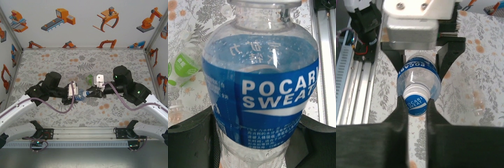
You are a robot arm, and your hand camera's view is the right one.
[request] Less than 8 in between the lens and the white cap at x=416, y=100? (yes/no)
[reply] Yes.
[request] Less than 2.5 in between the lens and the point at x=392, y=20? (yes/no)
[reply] No.
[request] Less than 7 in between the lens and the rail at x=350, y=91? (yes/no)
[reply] No.
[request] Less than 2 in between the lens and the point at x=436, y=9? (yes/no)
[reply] No.
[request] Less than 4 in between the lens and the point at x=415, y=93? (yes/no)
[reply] No.
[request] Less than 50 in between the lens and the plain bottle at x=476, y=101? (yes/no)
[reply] Yes.
